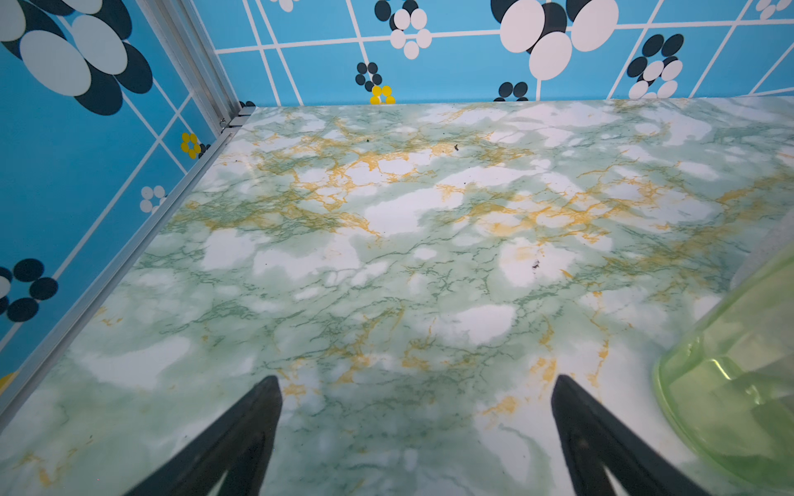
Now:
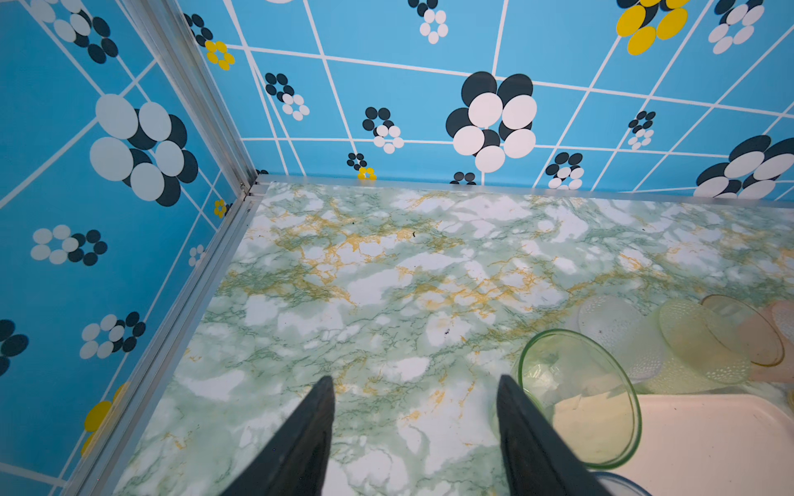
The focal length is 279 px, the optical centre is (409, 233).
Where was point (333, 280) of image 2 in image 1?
[342, 205]
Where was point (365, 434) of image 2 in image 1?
[413, 445]
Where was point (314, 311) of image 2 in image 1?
[313, 245]
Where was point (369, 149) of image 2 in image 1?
[384, 55]
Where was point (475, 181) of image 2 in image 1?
[528, 96]
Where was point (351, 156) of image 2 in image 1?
[361, 69]
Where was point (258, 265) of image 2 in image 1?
[230, 193]
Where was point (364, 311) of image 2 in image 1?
[394, 243]
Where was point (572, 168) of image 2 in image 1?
[666, 61]
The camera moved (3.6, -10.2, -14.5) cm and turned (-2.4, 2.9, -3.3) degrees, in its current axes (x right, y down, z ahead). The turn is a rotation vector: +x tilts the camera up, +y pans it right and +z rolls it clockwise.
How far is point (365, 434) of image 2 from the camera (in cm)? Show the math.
Same point in image 1: (413, 445)
Lens distortion: small, but non-square pixels can throw off triangulation
Estimated depth ≈ 29.4 cm
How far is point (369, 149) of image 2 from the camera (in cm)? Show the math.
Same point in image 1: (384, 55)
Lens distortion: small, but non-square pixels can throw off triangulation
Estimated depth ≈ 51.1 cm
